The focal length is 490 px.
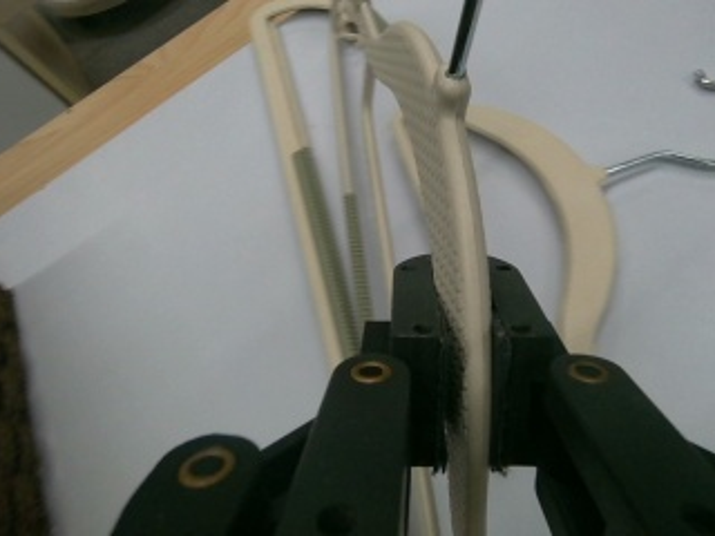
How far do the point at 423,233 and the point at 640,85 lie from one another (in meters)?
0.125

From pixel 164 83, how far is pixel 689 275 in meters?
0.350

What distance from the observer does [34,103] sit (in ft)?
3.966

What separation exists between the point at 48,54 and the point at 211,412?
1452 millimetres

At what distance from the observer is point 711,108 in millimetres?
199

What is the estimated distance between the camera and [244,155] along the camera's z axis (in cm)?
27.2

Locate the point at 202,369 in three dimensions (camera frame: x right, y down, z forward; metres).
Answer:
(-0.068, 0.045, 0.219)

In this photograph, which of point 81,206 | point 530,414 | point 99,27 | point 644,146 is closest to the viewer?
point 530,414

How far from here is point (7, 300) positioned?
0.270 metres

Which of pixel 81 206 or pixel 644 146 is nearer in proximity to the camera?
pixel 644 146

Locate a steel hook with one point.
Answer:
(465, 41)

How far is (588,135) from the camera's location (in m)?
0.212

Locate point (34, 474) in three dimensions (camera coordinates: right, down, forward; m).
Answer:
(-0.133, 0.085, 0.211)

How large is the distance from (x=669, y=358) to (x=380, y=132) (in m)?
0.167

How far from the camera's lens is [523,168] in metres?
0.215

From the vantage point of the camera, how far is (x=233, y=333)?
22.3 cm

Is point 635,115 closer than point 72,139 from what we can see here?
Yes

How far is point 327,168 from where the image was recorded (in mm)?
250
